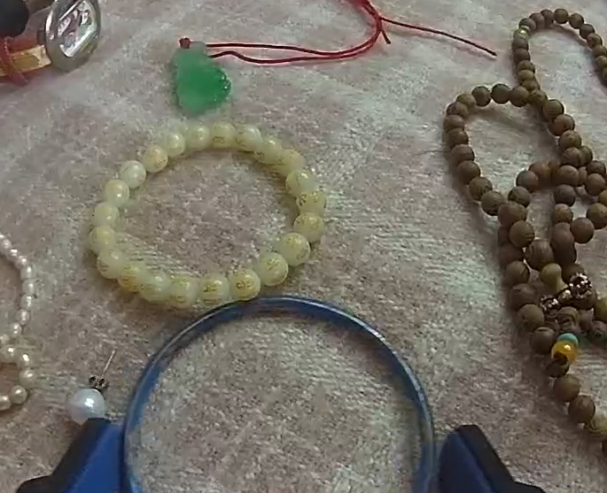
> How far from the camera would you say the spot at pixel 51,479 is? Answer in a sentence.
I'd estimate 8.4 centimeters.
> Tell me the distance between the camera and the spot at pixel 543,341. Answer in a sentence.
The camera is 11.8 centimeters from the spot at pixel 543,341.
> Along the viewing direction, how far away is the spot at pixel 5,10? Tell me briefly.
Roughly 17.4 centimeters from the viewpoint.
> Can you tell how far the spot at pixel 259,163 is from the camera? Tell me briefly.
Maybe 15.2 centimeters.
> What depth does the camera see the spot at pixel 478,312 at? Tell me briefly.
12.8 centimeters from the camera.
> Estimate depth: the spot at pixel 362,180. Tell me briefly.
About 14.9 centimeters from the camera.
